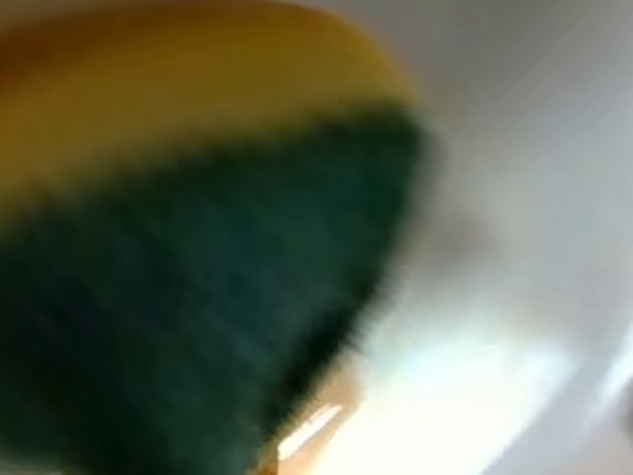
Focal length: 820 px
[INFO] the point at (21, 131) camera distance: 82 millimeters
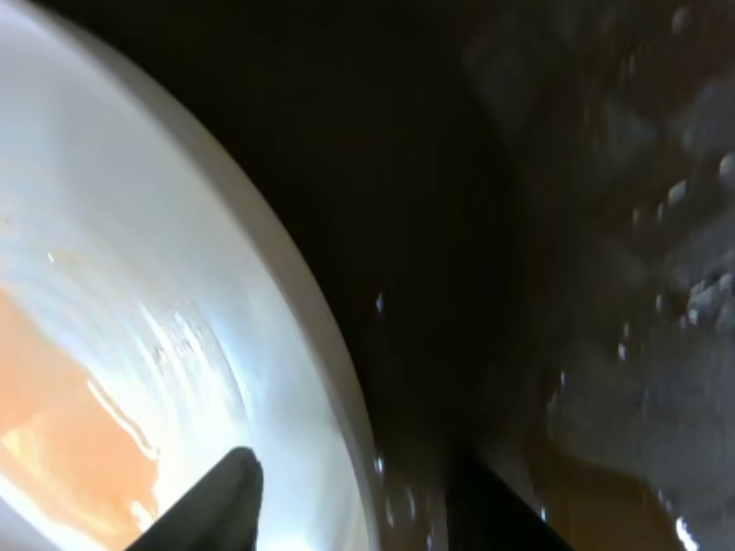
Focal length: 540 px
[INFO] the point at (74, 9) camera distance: 98 millimeters
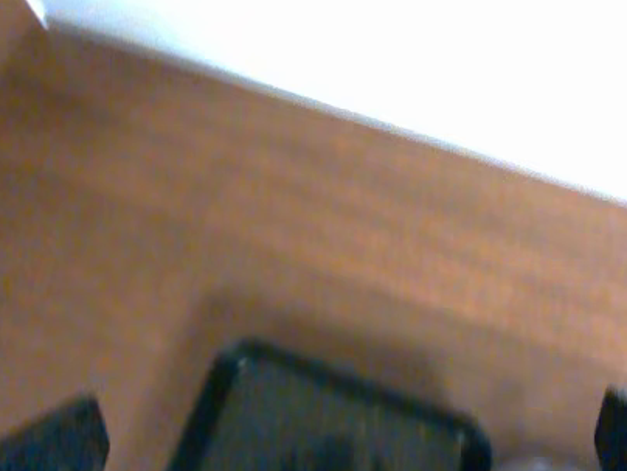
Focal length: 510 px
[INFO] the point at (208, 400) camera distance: 344 millimeters
